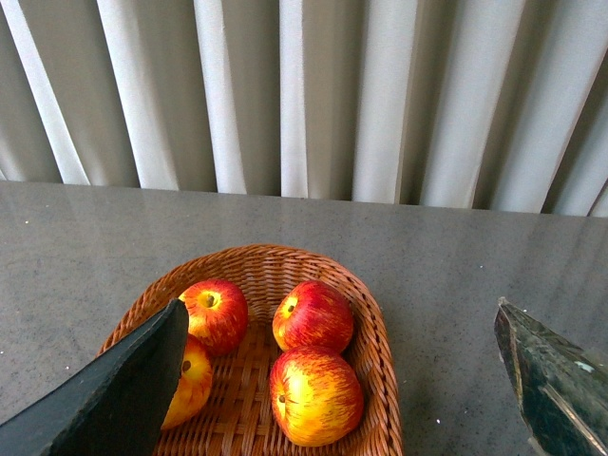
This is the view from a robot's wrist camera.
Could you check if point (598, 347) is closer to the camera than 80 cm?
yes
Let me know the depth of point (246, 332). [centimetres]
39.9 cm
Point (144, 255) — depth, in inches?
21.5 in
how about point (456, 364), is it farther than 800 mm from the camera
no
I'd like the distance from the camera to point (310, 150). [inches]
25.1 in
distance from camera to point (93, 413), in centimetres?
6.2 cm
